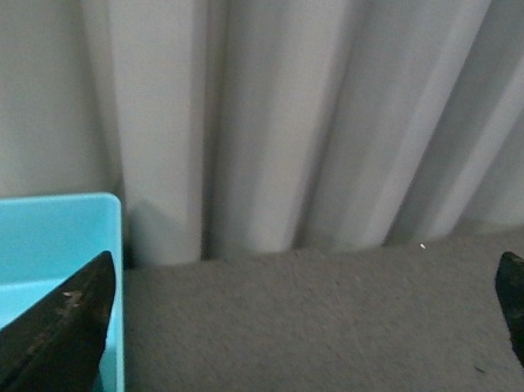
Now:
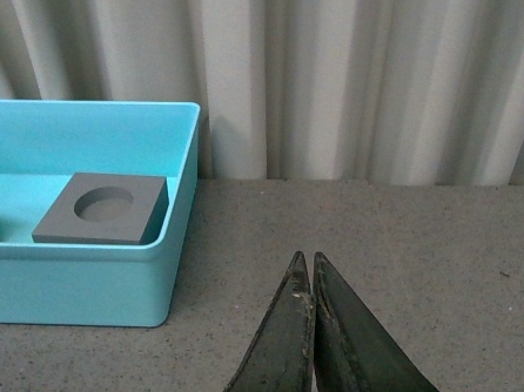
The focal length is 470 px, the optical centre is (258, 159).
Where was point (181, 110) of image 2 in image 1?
[92, 206]
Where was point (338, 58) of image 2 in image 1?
[297, 132]
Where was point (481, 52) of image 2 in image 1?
[445, 109]
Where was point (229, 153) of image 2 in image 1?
[157, 239]
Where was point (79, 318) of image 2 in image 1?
out of view
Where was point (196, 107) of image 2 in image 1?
[114, 200]
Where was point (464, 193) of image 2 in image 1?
[418, 252]
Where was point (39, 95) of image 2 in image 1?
out of view
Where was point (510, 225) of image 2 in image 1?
[470, 295]
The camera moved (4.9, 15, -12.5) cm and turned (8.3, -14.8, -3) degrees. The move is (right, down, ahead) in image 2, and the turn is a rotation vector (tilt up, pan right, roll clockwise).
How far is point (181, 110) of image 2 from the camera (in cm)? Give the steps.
Match in image 1: (92, 206)
Lens distortion: small
Without the rotation = (92, 206) rotated by (-8.3, 14.8, 3) degrees = (214, 267)
Disparity in y = 267 − 110 = 157 px
Pixels from centre = 267 − 159 = 108 px
Depth = (focal length × move down − pixels from centre × move ahead) / disparity = (470 × 15 − 108 × (-12.5)) / 157 = (7050 − (-1350)) / 157 = 8400 / 157 = 53.5 cm
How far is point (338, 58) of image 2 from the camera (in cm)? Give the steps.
Match in image 1: (297, 132)
Lens distortion: small
Without the rotation = (297, 132) rotated by (-8.3, 14.8, 3) degrees = (425, 207)
Disparity in y = 207 − 58 = 149 px
Pixels from centre = 207 − 159 = 48 px
Depth = (focal length × move down − pixels from centre × move ahead) / disparity = (470 × 15 − 48 × (-12.5)) / 149 = (7050 − (-600)) / 149 = 7650 / 149 = 51.3 cm
